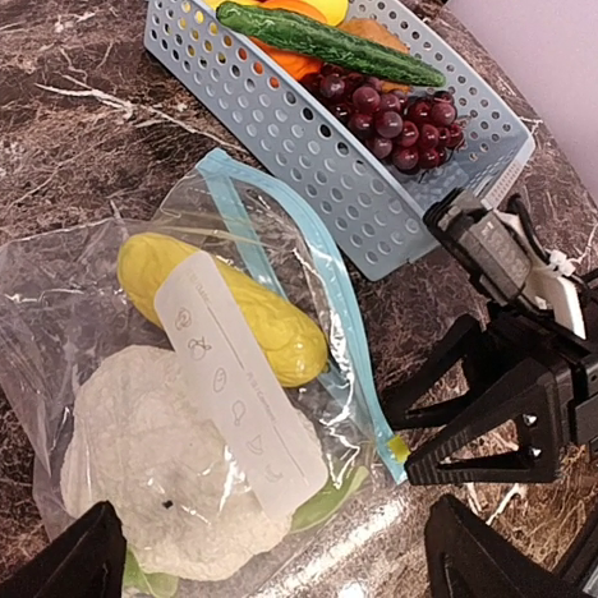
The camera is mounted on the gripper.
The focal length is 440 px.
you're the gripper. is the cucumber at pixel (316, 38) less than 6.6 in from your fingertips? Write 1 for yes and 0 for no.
0

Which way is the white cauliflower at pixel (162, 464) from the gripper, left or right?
left

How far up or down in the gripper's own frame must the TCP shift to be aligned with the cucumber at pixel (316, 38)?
up by 5.4 in

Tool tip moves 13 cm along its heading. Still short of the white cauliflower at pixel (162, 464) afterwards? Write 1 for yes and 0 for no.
0

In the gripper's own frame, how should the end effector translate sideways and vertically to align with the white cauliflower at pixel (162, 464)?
left by 1.7 in, down by 1.7 in

